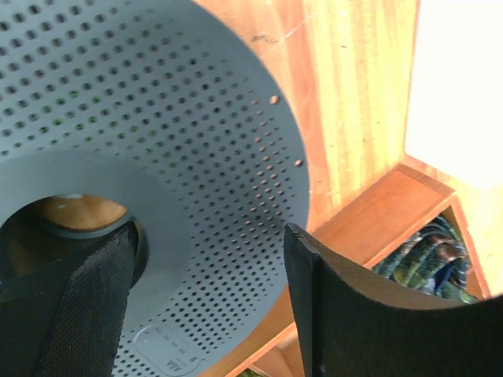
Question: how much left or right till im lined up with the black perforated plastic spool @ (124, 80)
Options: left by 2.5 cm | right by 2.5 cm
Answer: left by 2.5 cm

